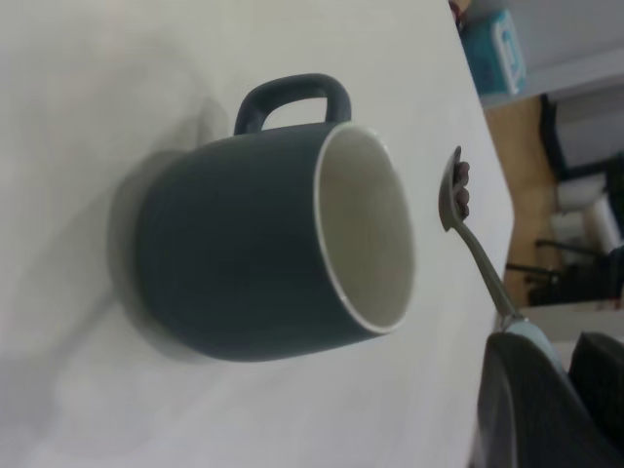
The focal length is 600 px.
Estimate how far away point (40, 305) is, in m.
0.200
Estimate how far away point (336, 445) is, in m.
0.339
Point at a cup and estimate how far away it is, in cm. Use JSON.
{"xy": [233, 263], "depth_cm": 20.2}
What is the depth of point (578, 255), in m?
3.778
